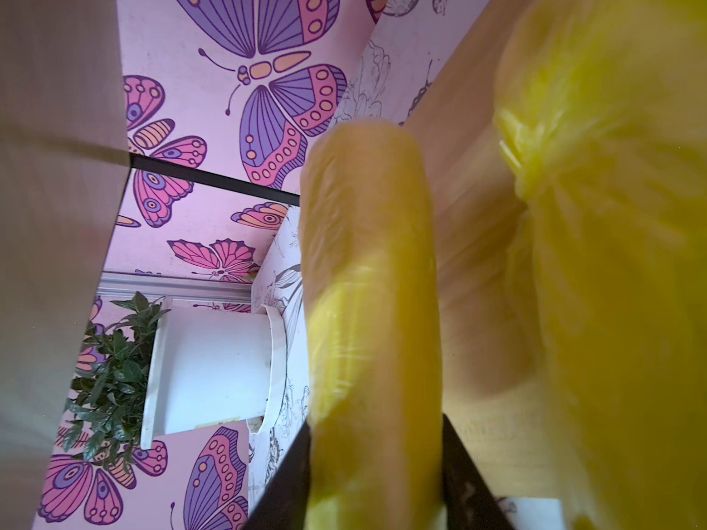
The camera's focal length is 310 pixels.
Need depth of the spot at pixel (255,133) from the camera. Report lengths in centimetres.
roughly 40.2 centimetres
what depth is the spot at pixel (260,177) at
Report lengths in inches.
roughly 18.3 inches
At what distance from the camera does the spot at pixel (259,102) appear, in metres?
roughly 0.371 metres
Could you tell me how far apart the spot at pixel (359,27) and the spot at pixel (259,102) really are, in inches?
roughly 5.5 inches
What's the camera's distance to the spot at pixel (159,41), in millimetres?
roughly 313 millimetres
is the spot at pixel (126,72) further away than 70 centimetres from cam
no
